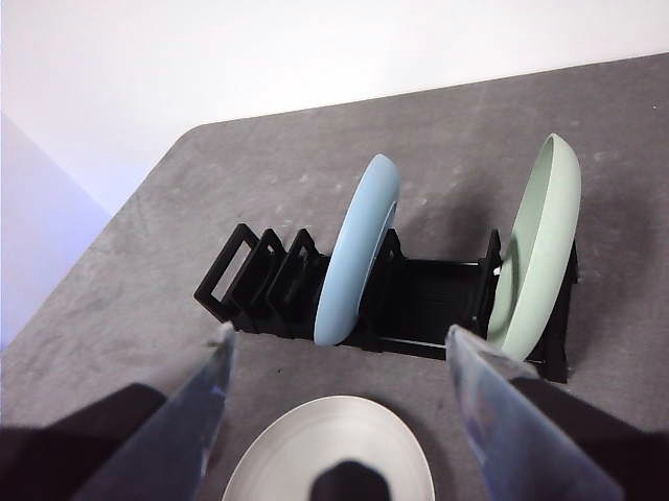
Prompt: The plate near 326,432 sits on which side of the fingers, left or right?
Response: left

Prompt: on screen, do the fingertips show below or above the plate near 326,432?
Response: above

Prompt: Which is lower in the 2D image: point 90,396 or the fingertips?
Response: point 90,396

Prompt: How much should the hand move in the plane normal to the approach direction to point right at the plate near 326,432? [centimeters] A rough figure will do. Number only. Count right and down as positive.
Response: [-1, 26]

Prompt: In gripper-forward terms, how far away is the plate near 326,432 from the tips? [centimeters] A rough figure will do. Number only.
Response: 24

